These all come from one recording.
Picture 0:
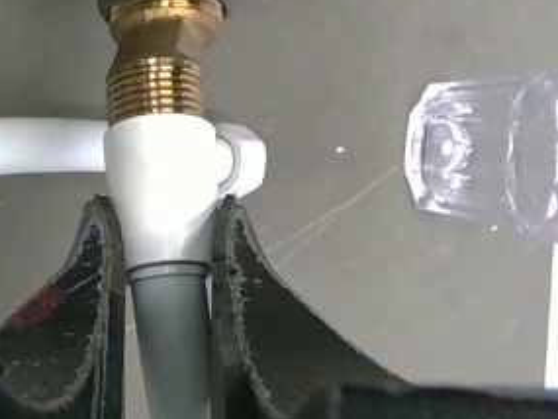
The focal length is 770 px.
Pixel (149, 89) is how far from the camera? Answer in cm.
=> 14.1 centimeters
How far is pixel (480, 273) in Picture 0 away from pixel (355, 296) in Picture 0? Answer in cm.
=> 14.7 centimeters
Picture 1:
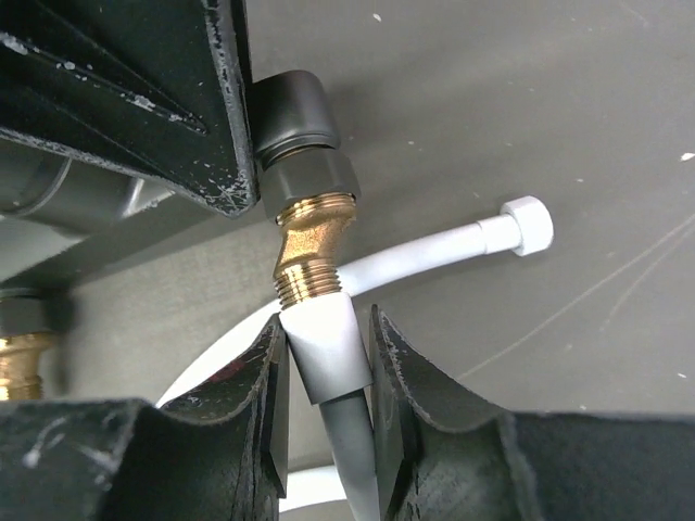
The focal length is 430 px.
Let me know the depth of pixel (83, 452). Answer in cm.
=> 3.0 centimeters
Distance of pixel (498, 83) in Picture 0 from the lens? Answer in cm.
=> 36.9 centimeters
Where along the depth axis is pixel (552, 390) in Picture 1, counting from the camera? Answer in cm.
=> 19.4 centimeters
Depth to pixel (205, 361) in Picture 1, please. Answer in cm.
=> 18.3 centimeters
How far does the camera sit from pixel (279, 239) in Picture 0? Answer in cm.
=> 29.9 centimeters
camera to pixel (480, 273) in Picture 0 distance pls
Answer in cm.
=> 47.1 centimeters
